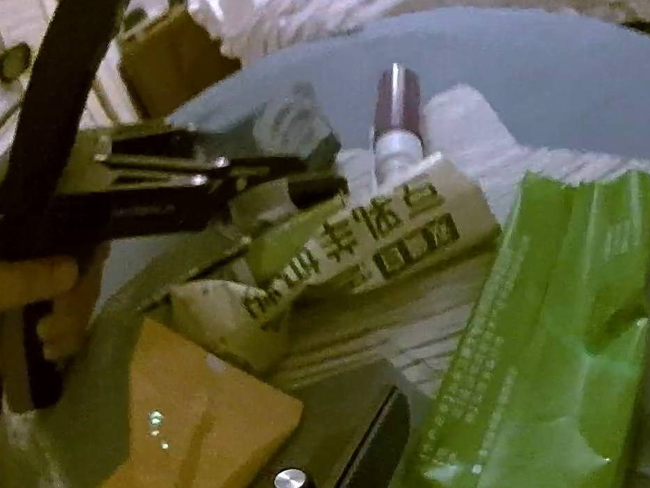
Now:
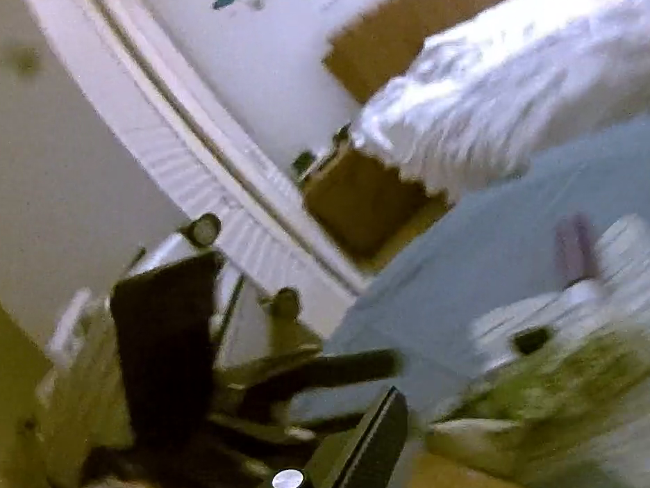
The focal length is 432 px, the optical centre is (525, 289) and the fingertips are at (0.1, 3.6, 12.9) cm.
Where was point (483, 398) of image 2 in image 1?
[241, 255]
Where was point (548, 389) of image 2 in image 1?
[333, 249]
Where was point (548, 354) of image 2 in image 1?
[338, 206]
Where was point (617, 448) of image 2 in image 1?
[423, 348]
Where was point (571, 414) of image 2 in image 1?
[362, 289]
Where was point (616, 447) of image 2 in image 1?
[421, 346]
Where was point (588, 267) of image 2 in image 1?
[411, 121]
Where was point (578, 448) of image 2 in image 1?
[369, 341]
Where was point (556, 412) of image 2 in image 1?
[340, 282]
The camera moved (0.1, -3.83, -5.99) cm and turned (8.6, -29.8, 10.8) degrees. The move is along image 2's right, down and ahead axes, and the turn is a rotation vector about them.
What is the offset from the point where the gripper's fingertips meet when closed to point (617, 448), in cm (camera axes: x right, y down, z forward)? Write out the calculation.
Match in image 1: (423, 348)
Lens distortion: too large to triangulate
Depth ~ 20.3 cm
Right of the camera ~ 4.6 cm
Down from the camera ~ 8.0 cm
Offset = (right, down, depth) - fingertips = (4.6, 8.0, 20.3) - (0.1, 3.6, 12.9) = (4.5, 4.4, 7.4) cm
Between the fingers? no
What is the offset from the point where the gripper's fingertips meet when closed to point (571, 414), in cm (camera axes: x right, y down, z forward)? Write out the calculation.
Match in image 1: (362, 289)
Lens distortion: small
Without the rotation = (362, 289) rotated by (-8.6, 29.8, -10.8) degrees = (602, 362)
Shift in y = 362 - 414 = -52 px
Pixels from centre = 362 - 289 = 73 px
Depth = (focal length * move down - pixels from centre * move ahead) / shift = (432 * (-3.83) - 73 * (-5.99)) / (-52) = (-1654.56 - (-437.27)) / (-52) = -1217.29 / (-52) = 23.4 cm
Right of the camera ~ 2.5 cm
Down from the camera ~ 7.0 cm
Offset = (right, down, depth) - fingertips = (2.5, 7.0, 23.4) - (0.1, 3.6, 12.9) = (2.4, 3.4, 10.5) cm
Between the fingers? no
